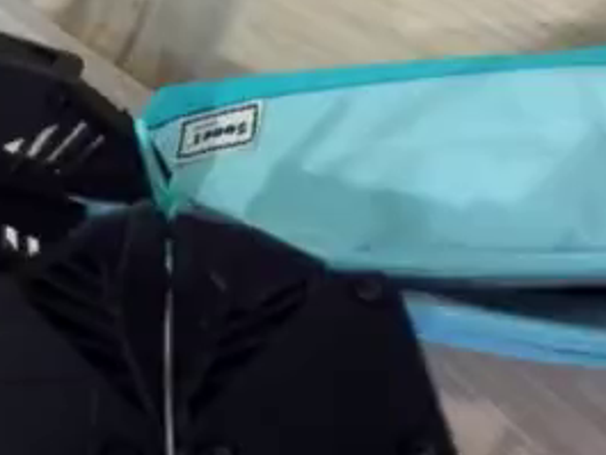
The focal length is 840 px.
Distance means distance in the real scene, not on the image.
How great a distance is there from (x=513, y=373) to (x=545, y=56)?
12.0cm

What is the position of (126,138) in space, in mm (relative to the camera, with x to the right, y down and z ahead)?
(-53, -27, 246)

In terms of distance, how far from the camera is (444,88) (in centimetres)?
27.6

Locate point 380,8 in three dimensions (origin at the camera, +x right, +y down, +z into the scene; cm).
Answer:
(2.9, -8.4, 32.5)

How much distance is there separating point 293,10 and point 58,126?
5.23 inches

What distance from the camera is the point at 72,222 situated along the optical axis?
255 millimetres

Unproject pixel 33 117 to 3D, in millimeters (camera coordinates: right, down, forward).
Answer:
(-77, -31, 231)

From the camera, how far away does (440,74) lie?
11.19 inches

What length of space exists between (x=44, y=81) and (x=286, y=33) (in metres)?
0.133

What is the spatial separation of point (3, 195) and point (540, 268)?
0.500ft

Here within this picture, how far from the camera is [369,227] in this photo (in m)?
0.252

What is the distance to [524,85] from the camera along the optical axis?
26.7cm

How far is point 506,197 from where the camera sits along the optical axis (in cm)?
24.6

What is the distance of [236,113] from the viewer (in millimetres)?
299

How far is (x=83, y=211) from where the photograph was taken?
0.256 meters

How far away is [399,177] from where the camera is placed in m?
0.259
